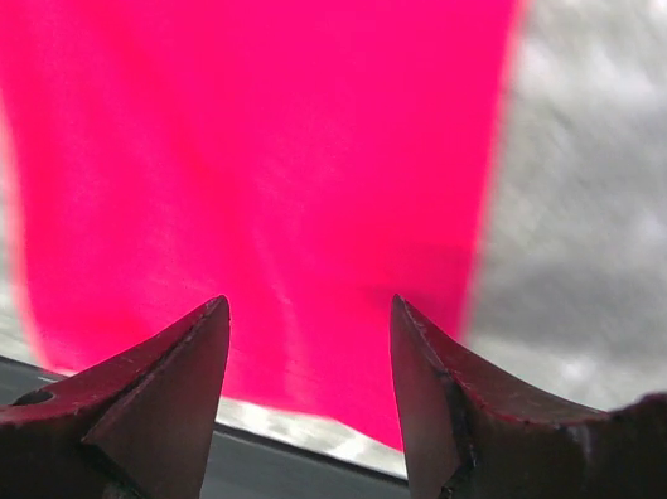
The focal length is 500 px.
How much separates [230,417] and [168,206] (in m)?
0.105

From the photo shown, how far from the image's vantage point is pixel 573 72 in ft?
0.495

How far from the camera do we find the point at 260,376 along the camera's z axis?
21.9cm

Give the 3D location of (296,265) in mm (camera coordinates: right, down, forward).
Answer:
(-15, 6, 197)

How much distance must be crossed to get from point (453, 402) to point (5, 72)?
0.729ft

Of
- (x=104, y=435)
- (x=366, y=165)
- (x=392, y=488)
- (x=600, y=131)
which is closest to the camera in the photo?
(x=104, y=435)

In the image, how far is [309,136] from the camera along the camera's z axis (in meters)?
0.178

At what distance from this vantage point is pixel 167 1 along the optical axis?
174 millimetres

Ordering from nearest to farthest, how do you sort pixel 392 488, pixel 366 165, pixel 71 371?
pixel 366 165 < pixel 392 488 < pixel 71 371

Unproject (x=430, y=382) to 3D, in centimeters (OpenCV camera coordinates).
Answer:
(1.8, 2.4, 9.0)

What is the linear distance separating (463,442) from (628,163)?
0.125m

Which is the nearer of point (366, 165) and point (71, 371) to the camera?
point (366, 165)

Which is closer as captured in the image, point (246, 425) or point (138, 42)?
point (138, 42)

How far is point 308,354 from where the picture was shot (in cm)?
20.9

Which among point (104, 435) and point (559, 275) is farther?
point (559, 275)

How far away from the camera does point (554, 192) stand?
16.4 centimetres

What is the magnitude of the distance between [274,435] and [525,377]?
0.380 feet

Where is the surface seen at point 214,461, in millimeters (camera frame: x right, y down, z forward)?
(-59, 106, 245)

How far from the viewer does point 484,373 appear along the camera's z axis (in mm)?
90

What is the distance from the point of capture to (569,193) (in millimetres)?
163

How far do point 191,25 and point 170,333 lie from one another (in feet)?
0.386

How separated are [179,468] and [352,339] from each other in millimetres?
109

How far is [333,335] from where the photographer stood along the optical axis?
0.203 m
